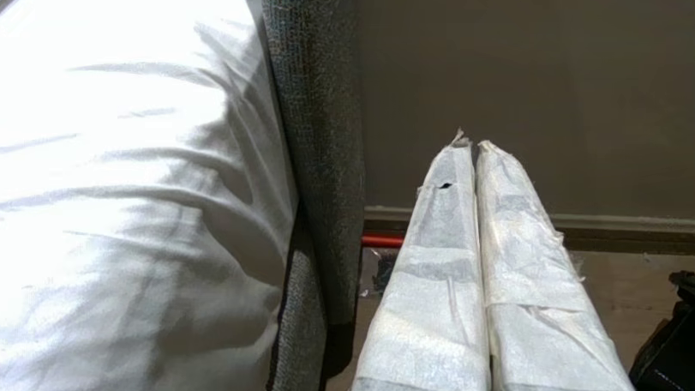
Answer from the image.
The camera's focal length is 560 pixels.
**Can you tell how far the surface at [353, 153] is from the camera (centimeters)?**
around 69.5 cm

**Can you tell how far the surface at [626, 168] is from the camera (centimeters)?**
around 83.1 cm

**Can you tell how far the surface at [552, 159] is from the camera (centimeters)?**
around 84.0 cm

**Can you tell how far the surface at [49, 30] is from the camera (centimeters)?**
around 39.2 cm

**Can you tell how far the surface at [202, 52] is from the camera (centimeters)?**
around 40.1 cm

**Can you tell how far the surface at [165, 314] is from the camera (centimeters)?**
around 29.5 cm

